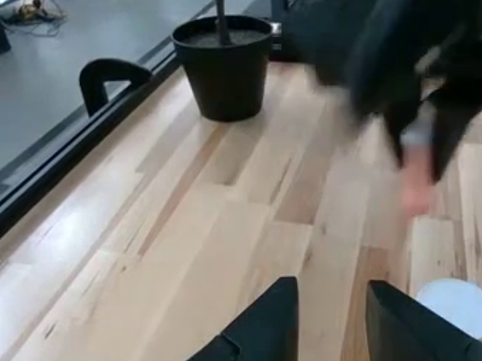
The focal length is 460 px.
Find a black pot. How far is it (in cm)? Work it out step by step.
Pixel: (225, 64)
Edge pixels: (221, 19), (221, 121)
Span in pixels = 121 - 19 = 102 px
Real span ≈ 12.1 cm
Distance = focal length * real span / span in pixels = 460 * 12.1 / 102 = 54.6 cm
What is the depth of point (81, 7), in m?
3.99
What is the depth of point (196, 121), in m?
0.57
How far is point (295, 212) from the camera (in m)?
0.43
